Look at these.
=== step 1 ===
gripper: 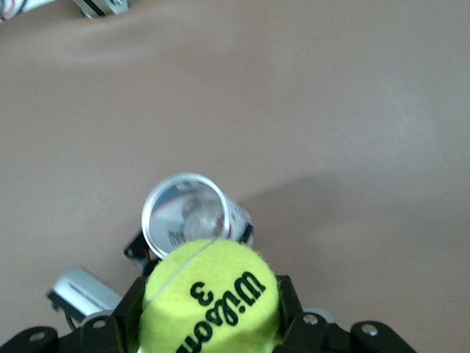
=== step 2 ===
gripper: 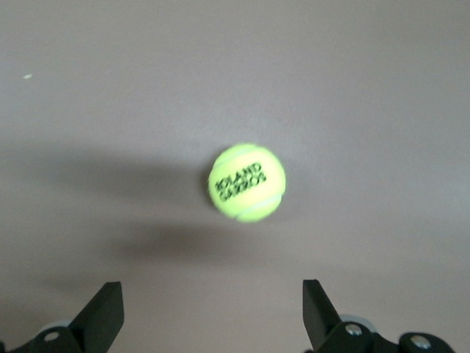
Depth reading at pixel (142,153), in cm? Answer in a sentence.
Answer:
The scene depth at pixel (142,153) is 29 cm.
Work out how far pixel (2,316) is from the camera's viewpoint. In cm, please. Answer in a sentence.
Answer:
Pixel (2,316) is at a depth of 28 cm.
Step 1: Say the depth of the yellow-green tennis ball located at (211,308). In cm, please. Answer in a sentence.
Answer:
Looking through the camera, the yellow-green tennis ball located at (211,308) is about 13 cm away.
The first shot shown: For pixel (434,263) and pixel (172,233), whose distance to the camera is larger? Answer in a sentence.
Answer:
Between pixel (172,233) and pixel (434,263), the one that lies farther from the camera is pixel (434,263).
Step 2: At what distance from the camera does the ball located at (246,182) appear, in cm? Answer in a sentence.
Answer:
The ball located at (246,182) appears at a camera distance of 25 cm.
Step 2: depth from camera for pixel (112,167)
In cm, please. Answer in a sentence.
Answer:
The photo places pixel (112,167) at a depth of 29 cm.
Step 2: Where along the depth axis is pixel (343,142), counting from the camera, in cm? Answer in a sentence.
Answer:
The distance between the lens and pixel (343,142) is 32 cm.
